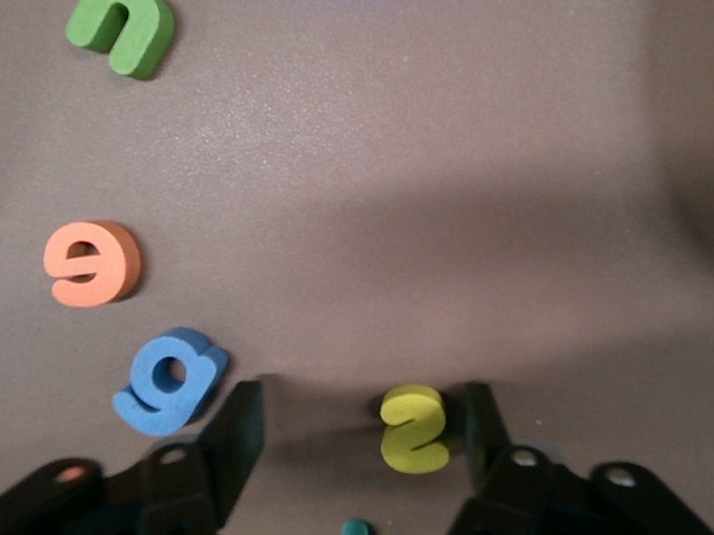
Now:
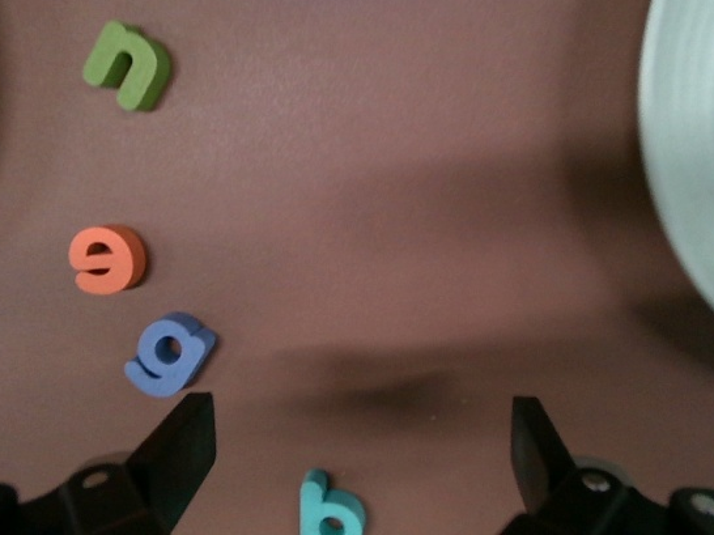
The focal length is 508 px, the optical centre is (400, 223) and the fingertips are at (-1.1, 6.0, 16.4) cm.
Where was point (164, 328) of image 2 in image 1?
[164, 348]
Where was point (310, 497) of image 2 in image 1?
out of view
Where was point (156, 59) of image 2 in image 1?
[158, 13]
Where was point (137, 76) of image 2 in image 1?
[135, 33]
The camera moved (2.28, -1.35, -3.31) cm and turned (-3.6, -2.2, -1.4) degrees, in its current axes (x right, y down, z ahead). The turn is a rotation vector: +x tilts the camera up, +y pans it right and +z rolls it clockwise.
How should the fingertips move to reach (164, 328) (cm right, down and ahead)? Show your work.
Same point in image 1: (164, 348)
Lens distortion: small
With the camera's turn undone = (164, 348) rotated by (3.6, 2.2, 1.4) degrees = (188, 307)
Disparity in x = 188 - 164 = 24 px
Pixels from centre = 188 - 400 = -212 px
Depth = (focal length * move right - pixels from centre * move ahead) / disparity = (508 * 2.28 - (-212) * (-3.31)) / 24 = (1158.24 - 701.72) / 24 = 456.52 / 24 = 19.0 cm
Right of the camera = (x - centre x) * depth / focal length = (164 - 400) * 19.0 / 508 = -8.8 cm
Down from the camera = (y - centre y) * depth / focal length = (328 - 223) * 19.0 / 508 = 3.9 cm
From the fingertips = (right, down, depth) - fingertips = (-8.8, 3.9, 19.0) - (-1.1, 6.0, 16.4) = (-7.7, -2.1, 2.6) cm
If I closed now, would that point be between the fingertips? no
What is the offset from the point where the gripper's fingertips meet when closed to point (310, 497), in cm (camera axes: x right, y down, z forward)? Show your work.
Same point in image 1: out of view, so can't triangulate
Depth by eye: about 19.4 cm
Right of the camera: about -3.5 cm
Down from the camera: about 10.6 cm
From the fingertips = (right, down, depth) - fingertips = (-3.5, 10.6, 19.4) - (-1.1, 6.0, 16.4) = (-2.4, 4.6, 3.0) cm
If I closed now, would that point be between the fingertips? no
